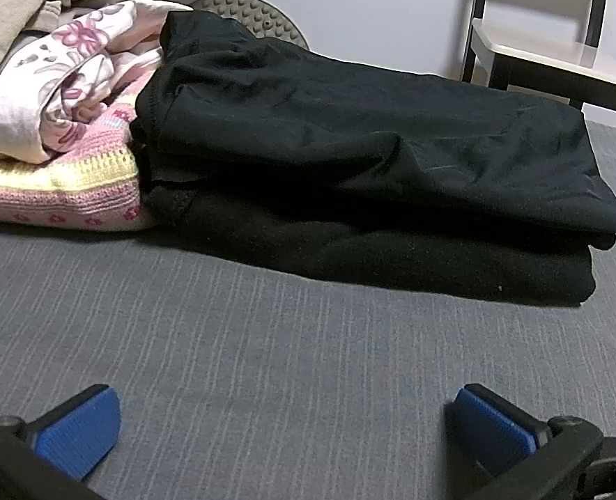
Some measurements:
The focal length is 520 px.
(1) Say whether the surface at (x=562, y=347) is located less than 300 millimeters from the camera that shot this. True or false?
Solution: True.
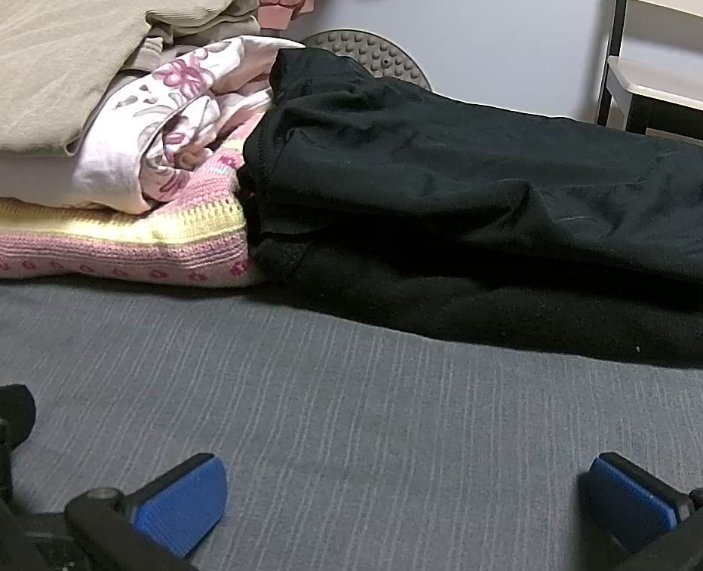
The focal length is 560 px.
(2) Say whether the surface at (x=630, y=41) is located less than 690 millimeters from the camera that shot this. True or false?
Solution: False.
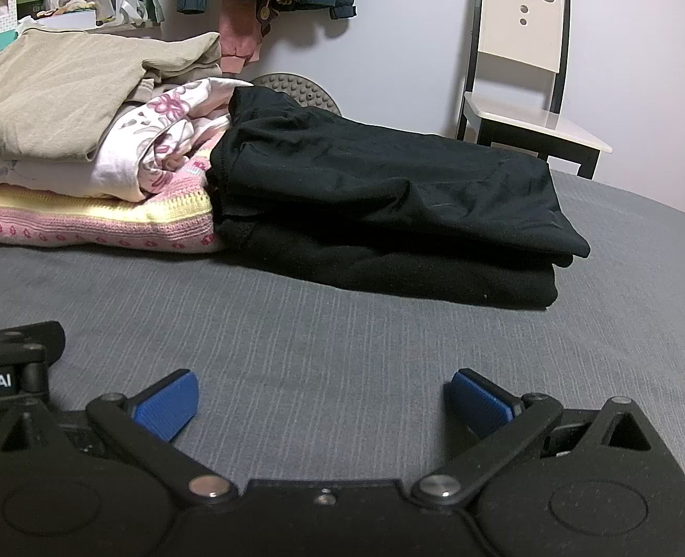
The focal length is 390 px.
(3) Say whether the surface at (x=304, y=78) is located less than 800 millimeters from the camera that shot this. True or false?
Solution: False.
